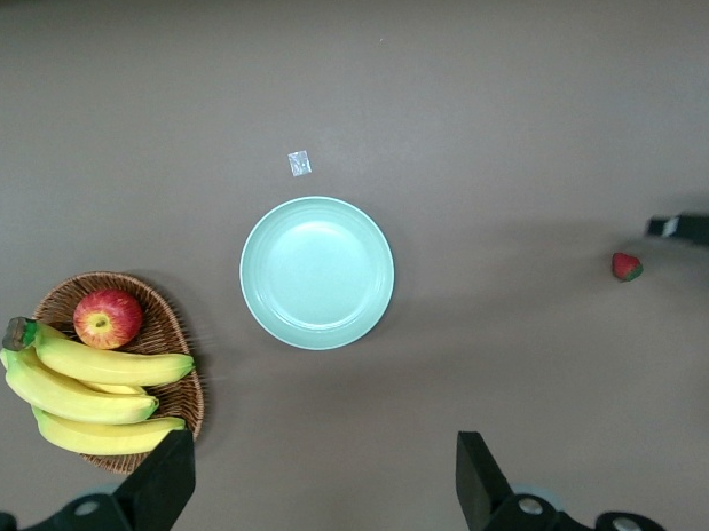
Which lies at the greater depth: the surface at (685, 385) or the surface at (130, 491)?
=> the surface at (685, 385)
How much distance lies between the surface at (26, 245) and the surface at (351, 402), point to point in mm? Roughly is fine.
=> 488 millimeters
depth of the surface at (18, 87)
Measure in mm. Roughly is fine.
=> 574 millimeters
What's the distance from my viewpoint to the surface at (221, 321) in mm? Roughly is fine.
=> 600 millimeters
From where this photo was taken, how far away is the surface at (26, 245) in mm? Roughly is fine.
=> 595 millimeters
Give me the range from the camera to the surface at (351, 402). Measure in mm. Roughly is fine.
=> 607 millimeters
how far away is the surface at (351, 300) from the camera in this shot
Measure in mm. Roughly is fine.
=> 586 millimeters
